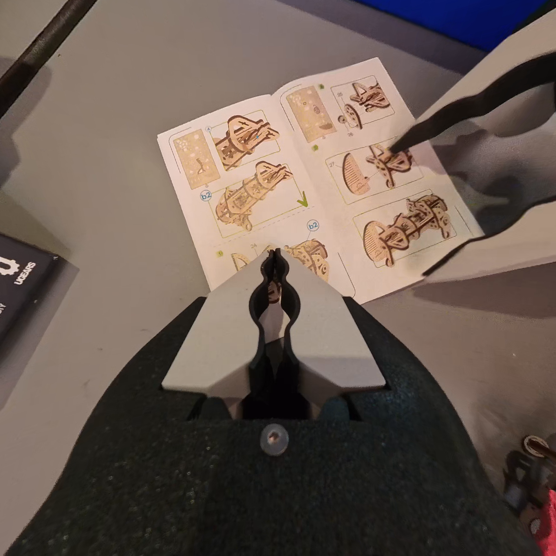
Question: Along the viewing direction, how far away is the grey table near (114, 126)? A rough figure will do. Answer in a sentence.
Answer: Seen from the camera, the grey table near (114, 126) lies at a depth of 0.17 meters.

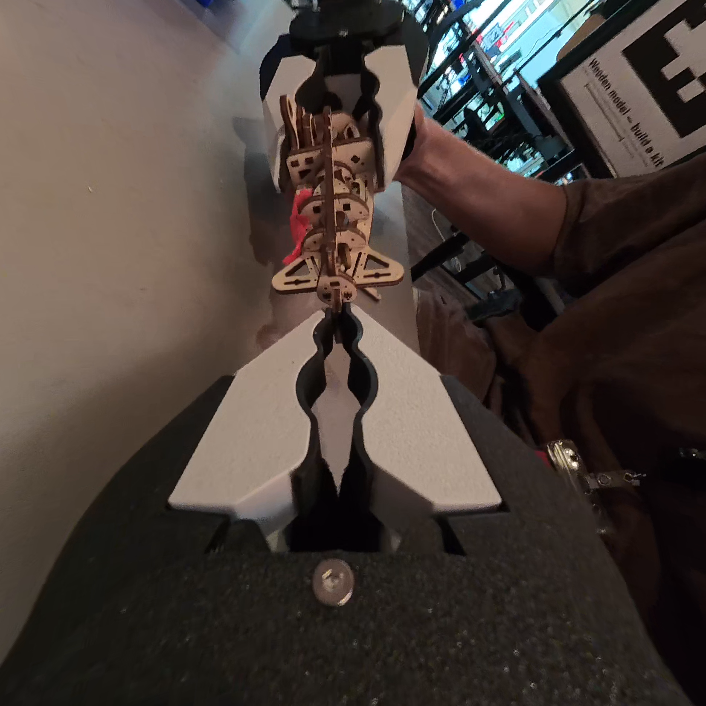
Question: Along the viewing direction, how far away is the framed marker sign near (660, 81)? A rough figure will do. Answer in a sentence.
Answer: Seen from the camera, the framed marker sign near (660, 81) lies at a depth of 0.45 meters.

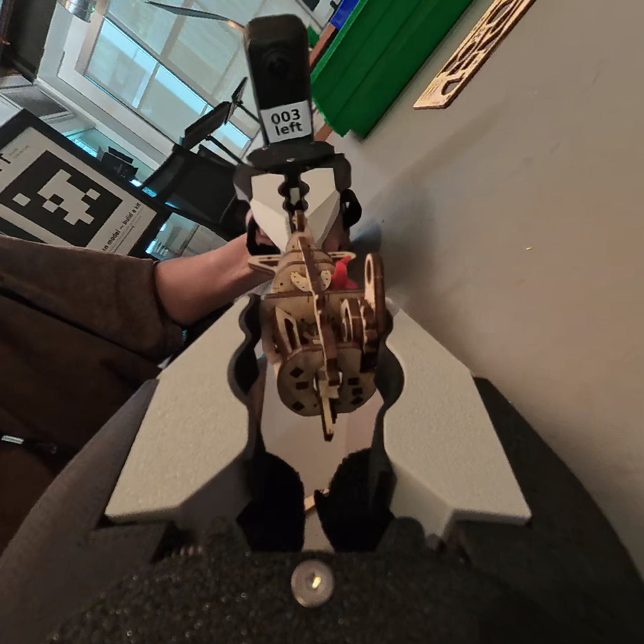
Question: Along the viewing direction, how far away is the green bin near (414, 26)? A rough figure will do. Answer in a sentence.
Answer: Seen from the camera, the green bin near (414, 26) lies at a depth of 0.47 meters.

